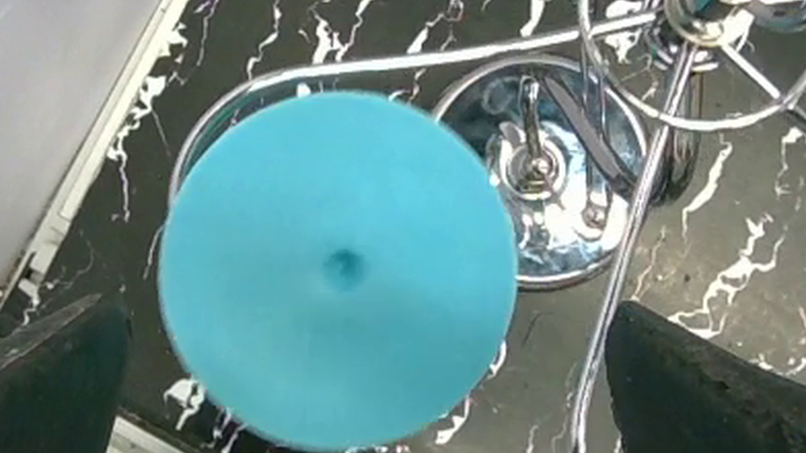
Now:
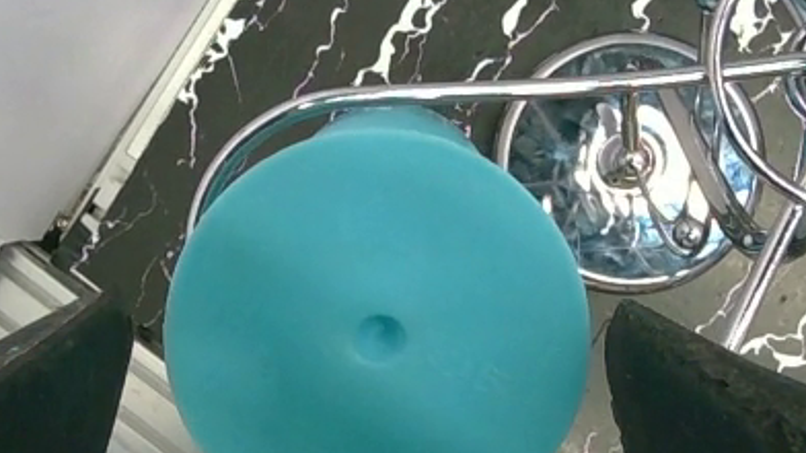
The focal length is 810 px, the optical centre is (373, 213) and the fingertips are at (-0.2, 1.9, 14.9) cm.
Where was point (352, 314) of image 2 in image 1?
[318, 252]
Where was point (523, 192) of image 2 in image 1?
[456, 143]
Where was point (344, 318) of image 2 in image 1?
[311, 257]
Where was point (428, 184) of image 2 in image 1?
[378, 143]
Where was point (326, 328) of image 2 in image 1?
[296, 268]
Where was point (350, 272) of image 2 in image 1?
[313, 216]
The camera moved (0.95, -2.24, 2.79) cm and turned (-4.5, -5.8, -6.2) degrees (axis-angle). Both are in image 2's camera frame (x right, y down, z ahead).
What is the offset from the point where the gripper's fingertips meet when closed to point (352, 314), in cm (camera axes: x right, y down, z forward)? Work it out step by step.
Same point in image 1: (318, 252)
Lens distortion: small
With the camera's turn undone = (318, 252) rotated by (4.5, 5.8, 6.2) degrees = (400, 187)
Parallax in y = 187 - 314 = -127 px
Pixels from centre = 187 - 213 = -26 px
Depth = (focal length * move down - pixels from centre * move ahead) / parallax = (810 * (-2.24) - (-26) * 2.79) / (-127) = (-1814.4 - (-72.54)) / (-127) = -1741.86 / (-127) = 13.7 cm
Right of the camera = (x - centre x) * depth / focal length = (352 - 373) * 13.7 / 810 = -0.4 cm
Down from the camera = (y - centre y) * depth / focal length = (314 - 213) * 13.7 / 810 = 1.7 cm
Offset = (right, down, depth) - fingertips = (-0.4, 1.7, 13.7) - (-0.2, 1.9, 14.9) = (-0.2, -0.2, -1.2) cm
Would closing now pinch that exact spot? maybe
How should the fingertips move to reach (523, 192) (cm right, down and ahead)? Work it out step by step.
Same point in image 1: (456, 143)
Lens distortion: small
With the camera's turn undone = (456, 143) rotated by (4.5, 5.8, 6.2) degrees = (552, 91)
Parallax in y = 91 - 192 = -101 px
Pixels from centre = 91 - 213 = -122 px
Depth = (focal length * move down - pixels from centre * move ahead) / parallax = (810 * (-2.24) - (-122) * 2.79) / (-101) = (-1814.4 - (-340.38)) / (-101) = -1474.02 / (-101) = 14.6 cm
Right of the camera = (x - centre x) * depth / focal length = (523 - 373) * 14.6 / 810 = 2.7 cm
Down from the camera = (y - centre y) * depth / focal length = (192 - 213) * 14.6 / 810 = -0.4 cm
Offset = (right, down, depth) - fingertips = (2.7, -0.4, 14.6) - (-0.2, 1.9, 14.9) = (2.9, -2.3, -0.3) cm
Would closing now pinch that exact spot? no
